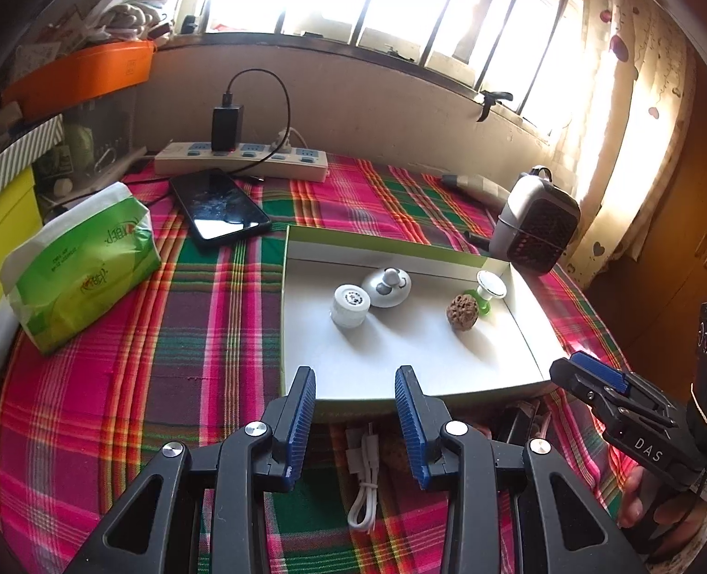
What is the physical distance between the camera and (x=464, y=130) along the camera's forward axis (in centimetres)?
52.0

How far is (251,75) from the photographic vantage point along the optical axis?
0.37 metres

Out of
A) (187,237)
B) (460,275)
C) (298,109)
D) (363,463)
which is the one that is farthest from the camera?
(298,109)

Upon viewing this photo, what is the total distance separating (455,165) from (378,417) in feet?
1.97

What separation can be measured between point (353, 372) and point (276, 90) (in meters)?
0.49

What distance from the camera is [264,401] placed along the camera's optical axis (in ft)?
0.50

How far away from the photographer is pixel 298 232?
0.23 metres

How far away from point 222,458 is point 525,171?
820 mm

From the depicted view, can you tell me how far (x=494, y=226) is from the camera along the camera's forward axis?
45.7 cm

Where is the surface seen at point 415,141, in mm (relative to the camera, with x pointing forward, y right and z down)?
(528, 128, -305)

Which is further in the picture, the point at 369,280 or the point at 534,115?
the point at 534,115

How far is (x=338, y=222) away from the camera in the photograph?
310 millimetres

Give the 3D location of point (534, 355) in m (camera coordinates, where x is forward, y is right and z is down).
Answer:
(0.236, 0.181, 0.066)

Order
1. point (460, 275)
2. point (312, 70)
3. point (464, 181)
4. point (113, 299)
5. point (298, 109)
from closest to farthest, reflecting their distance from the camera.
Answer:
point (113, 299)
point (460, 275)
point (312, 70)
point (298, 109)
point (464, 181)

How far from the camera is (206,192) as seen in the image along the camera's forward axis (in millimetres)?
278

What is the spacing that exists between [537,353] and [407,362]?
5.79 inches

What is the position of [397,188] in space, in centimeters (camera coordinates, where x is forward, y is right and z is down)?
(44.3, 7.2, -16.1)

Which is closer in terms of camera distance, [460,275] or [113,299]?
[113,299]

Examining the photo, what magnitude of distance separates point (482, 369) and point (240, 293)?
0.664ft

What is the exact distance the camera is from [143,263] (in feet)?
0.56

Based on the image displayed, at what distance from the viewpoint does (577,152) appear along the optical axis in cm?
41.5

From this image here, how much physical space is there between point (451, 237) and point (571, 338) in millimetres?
214

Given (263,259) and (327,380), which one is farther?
(263,259)
